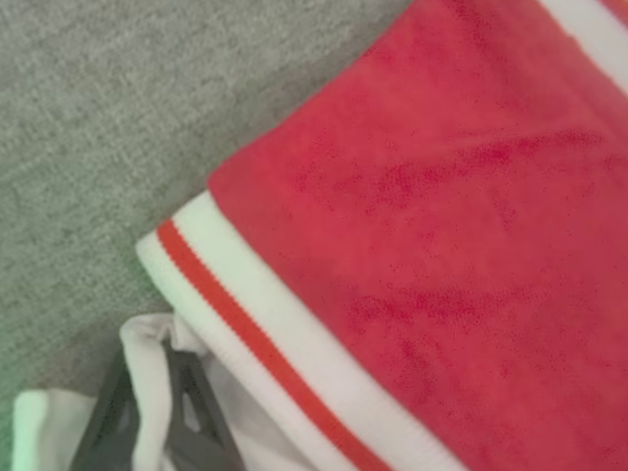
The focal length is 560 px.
Work out how far the spot at (172, 110) is from the camera's viewpoint. In cm, please.
The estimated depth of the spot at (172, 110) from the camera is 9.0 cm.
the depth at the spot at (199, 16)? In cm, please.
The spot at (199, 16) is at a depth of 9.3 cm.
How far away does the spot at (18, 165) sit from the point where this was shot? In cm, please.
The spot at (18, 165) appears at a camera distance of 7.8 cm.
I'm wondering how far the spot at (172, 110) is from the spot at (104, 234). In cm, please.
The spot at (172, 110) lies at a distance from the spot at (104, 234) of about 2.3 cm.
Need depth of the spot at (162, 30) from the camera. In cm, please.
The z-distance from the camera to the spot at (162, 30) is 8.9 cm.
What's the distance to the spot at (138, 56) from the camera position? In cm, please.
The camera sees the spot at (138, 56) at a depth of 8.7 cm.
